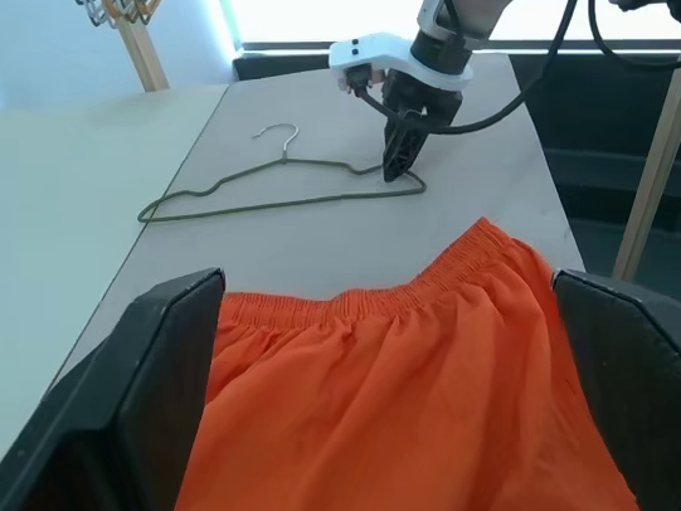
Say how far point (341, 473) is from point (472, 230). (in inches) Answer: 7.3
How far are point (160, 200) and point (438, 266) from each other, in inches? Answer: 12.7
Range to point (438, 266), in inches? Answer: 13.8
